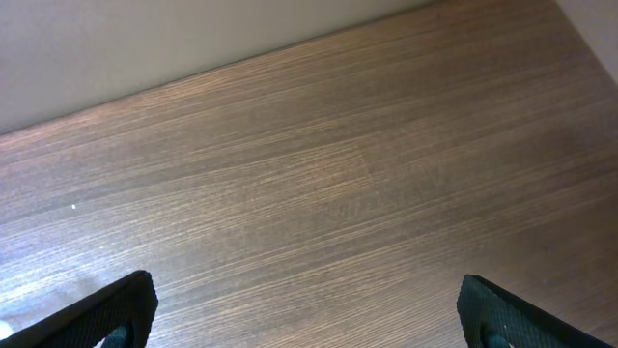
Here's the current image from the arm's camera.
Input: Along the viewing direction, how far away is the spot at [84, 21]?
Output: Somewhere near 0.265 meters.
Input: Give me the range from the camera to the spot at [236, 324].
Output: Close to 0.286 meters.
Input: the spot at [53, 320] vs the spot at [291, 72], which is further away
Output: The spot at [291, 72] is deeper.
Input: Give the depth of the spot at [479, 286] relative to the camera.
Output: 0.084 meters from the camera.
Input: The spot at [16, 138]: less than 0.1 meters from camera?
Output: no
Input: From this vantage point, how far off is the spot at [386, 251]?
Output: Maybe 0.307 meters.
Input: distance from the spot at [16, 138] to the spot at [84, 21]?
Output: Looks like 0.169 meters.
